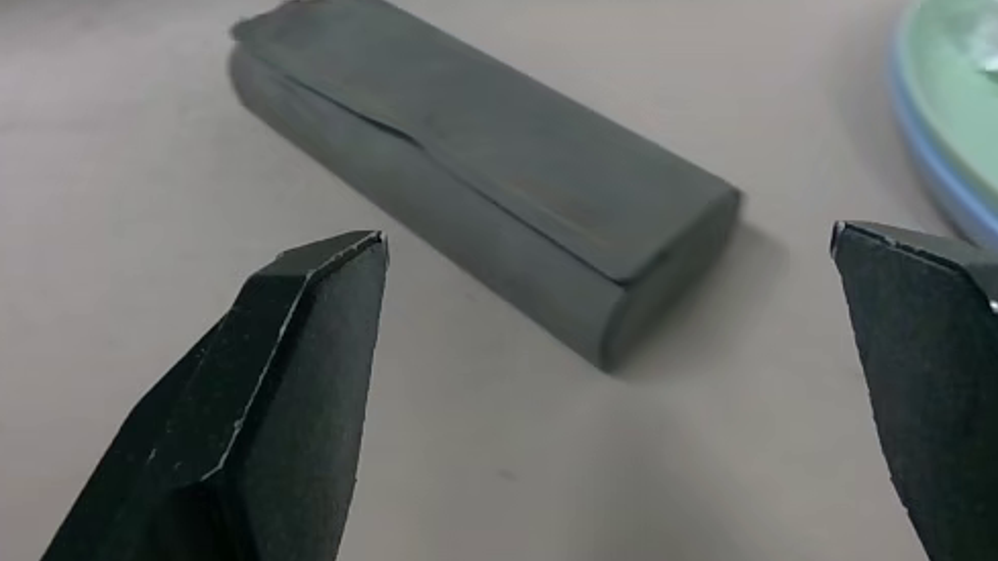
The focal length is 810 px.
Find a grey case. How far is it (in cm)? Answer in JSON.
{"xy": [572, 213], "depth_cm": 18.4}
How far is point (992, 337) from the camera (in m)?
0.07
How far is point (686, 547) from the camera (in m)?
0.16
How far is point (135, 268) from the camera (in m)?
0.21
